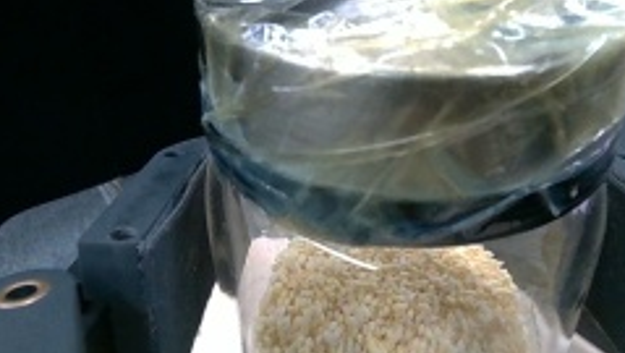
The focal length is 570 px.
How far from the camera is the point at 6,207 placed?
123.9cm

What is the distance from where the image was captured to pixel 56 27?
1.084 meters

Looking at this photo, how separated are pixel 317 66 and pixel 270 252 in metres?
0.024

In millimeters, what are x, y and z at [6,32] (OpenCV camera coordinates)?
(-556, -263, 1043)

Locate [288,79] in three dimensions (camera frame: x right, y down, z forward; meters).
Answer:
(-0.002, -0.007, 0.043)

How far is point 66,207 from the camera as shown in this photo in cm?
146.8

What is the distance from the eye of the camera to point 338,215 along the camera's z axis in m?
0.049

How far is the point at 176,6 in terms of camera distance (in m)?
1.180

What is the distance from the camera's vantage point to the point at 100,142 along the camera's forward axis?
4.204 feet

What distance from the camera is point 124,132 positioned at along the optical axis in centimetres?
129.8

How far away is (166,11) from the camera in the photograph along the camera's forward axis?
1177 mm

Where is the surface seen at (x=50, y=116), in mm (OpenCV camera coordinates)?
(-534, -125, 1185)

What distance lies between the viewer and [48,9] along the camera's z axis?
105.7 centimetres
